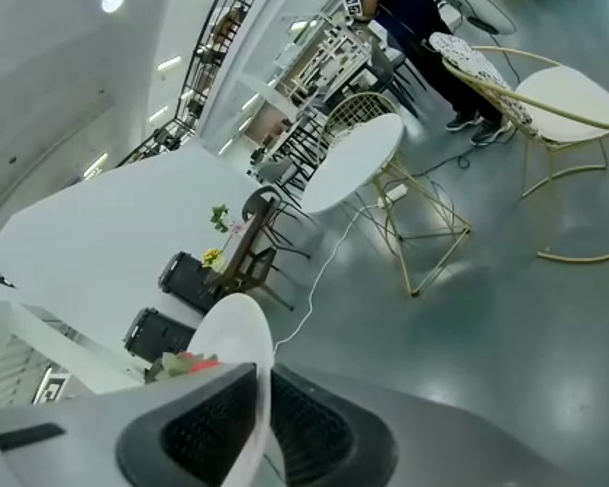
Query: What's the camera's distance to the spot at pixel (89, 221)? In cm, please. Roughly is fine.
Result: 230cm
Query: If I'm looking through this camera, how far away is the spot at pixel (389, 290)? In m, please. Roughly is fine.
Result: 1.15m
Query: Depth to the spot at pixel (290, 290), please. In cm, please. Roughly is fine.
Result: 195cm
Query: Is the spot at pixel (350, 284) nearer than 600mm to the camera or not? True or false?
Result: False
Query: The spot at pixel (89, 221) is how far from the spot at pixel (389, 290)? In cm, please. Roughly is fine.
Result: 380cm
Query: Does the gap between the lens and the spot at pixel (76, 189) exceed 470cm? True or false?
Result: False
